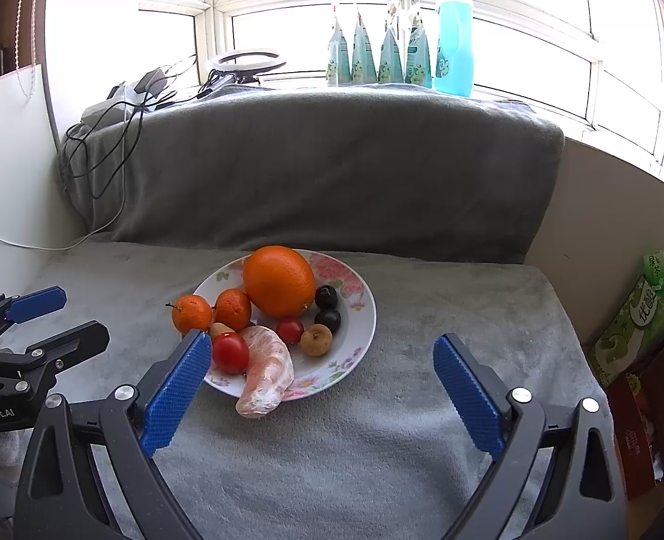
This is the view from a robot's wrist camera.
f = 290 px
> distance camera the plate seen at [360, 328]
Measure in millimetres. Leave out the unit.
241
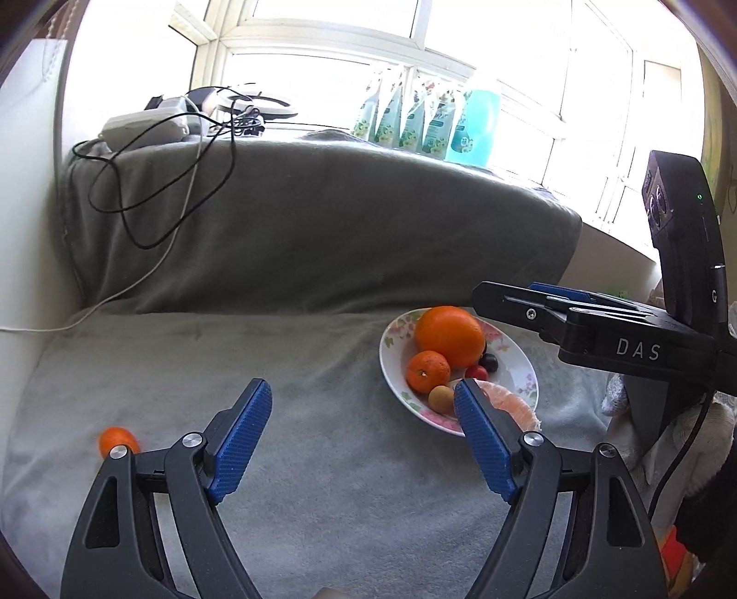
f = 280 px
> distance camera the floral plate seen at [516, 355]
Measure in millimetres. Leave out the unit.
298
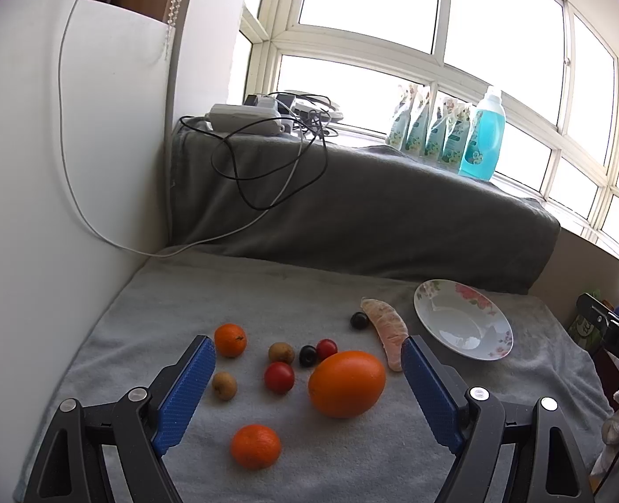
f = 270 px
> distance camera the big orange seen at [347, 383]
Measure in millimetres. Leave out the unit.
208
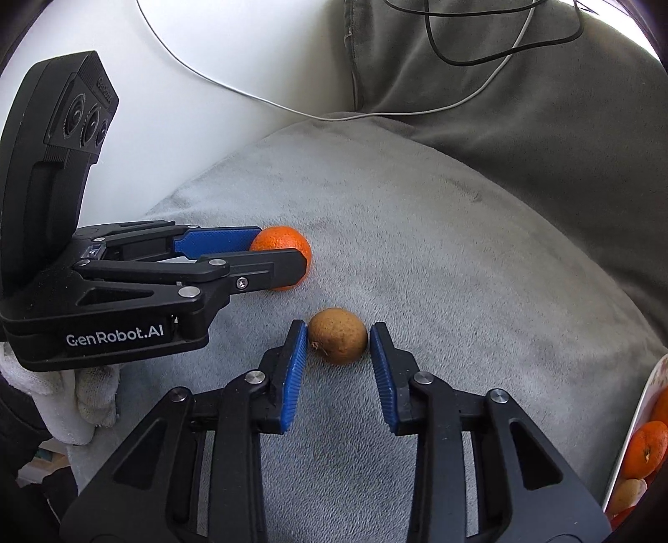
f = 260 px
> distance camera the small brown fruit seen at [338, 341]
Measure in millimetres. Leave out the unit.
112
